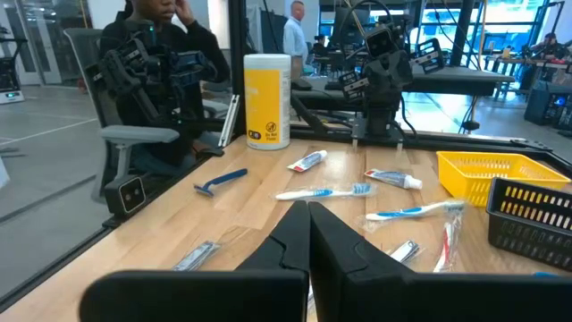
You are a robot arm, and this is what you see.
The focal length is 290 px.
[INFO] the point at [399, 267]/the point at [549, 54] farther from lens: The point at [549, 54]
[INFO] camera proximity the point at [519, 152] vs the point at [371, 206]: The point at [371, 206]
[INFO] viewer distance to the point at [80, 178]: 226.4cm
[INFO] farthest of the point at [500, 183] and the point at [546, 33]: The point at [546, 33]
